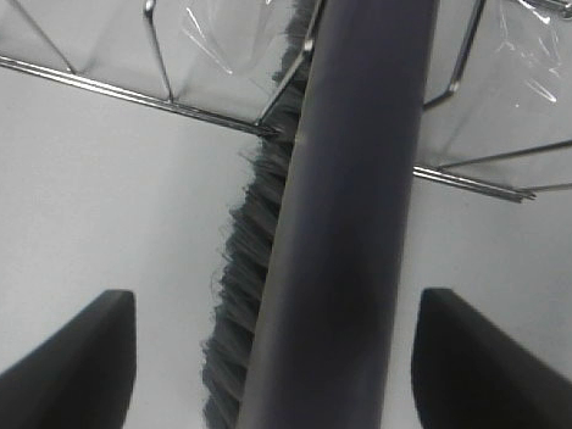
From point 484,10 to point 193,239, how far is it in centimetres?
15.8

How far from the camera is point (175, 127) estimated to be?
0.810 ft

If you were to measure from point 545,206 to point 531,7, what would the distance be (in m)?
0.086

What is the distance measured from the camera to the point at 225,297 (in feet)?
0.825

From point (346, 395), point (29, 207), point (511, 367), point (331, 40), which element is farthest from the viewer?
point (29, 207)

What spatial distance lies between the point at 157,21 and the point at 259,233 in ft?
0.315

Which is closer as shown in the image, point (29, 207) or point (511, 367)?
point (511, 367)

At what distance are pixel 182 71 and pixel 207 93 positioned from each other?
0.045ft

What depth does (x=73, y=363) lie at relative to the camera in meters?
0.089

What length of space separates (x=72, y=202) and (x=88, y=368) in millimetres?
163

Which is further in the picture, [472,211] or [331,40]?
[472,211]

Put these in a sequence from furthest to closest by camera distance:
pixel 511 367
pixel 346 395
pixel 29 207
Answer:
pixel 29 207
pixel 346 395
pixel 511 367

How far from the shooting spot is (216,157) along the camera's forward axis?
0.249 metres

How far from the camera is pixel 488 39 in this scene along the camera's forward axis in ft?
0.858

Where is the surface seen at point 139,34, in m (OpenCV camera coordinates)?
(-0.060, -0.073, 0.244)

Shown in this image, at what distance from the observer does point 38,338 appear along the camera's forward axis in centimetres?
24.5

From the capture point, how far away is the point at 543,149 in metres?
0.266

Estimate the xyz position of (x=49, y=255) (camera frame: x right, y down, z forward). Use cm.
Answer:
(-9.4, 1.6, 24.3)

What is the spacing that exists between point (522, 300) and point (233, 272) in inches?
4.93

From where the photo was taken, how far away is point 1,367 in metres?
0.244

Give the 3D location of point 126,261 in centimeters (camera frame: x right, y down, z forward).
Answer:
(-6.4, 1.9, 24.7)

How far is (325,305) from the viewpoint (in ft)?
0.498

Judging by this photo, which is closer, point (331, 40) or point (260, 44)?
point (331, 40)
